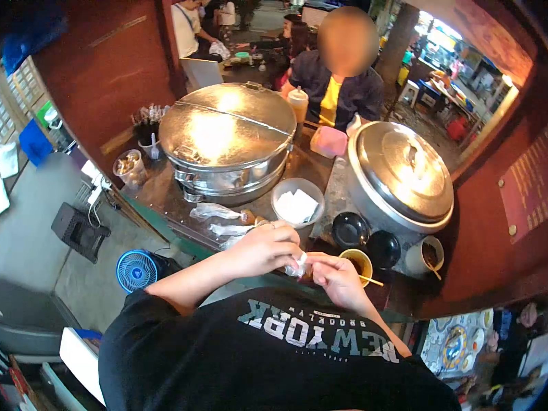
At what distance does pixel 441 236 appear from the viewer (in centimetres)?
55.4

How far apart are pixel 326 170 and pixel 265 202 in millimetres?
255

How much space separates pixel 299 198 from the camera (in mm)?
1238

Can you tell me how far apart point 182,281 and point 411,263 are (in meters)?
0.660

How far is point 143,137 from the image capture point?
2.082 ft

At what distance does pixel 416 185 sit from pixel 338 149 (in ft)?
1.132

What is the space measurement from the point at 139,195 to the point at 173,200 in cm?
14.7

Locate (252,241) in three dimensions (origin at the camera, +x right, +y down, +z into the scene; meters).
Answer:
(-0.033, 0.056, 0.323)

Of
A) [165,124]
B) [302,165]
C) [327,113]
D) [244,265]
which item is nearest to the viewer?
[244,265]

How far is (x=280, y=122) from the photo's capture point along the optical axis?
0.554 meters

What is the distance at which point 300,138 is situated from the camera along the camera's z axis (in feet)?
2.606

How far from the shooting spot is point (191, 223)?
602mm

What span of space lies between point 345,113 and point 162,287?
0.963 m

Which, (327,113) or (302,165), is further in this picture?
(327,113)

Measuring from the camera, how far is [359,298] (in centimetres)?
32.1

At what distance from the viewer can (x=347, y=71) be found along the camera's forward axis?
0.732 meters

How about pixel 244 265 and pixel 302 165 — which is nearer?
pixel 244 265

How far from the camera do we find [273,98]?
60.2 centimetres

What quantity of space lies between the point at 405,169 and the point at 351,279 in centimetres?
37.3

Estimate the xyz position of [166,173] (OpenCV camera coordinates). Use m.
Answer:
(-0.385, -0.118, 0.686)

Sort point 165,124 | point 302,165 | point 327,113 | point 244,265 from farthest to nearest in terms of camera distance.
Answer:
point 327,113, point 302,165, point 165,124, point 244,265

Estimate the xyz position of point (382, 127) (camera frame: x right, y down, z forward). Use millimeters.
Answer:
(361, -263, 601)
